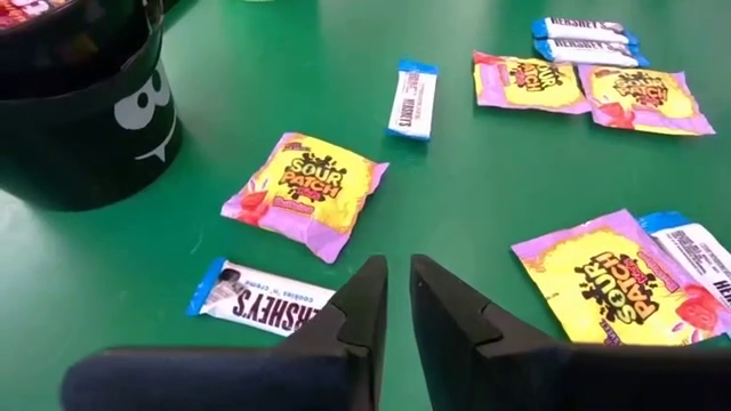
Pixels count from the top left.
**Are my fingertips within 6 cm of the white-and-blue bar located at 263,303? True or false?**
false

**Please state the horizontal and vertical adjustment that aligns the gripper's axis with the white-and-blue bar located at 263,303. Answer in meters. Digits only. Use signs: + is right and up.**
[-0.063, -0.054]

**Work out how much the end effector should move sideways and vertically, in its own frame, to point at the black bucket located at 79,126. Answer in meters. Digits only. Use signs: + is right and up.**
[-0.151, 0.032]

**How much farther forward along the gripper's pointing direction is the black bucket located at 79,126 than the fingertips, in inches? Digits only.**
3.3

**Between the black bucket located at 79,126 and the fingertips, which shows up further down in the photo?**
the fingertips

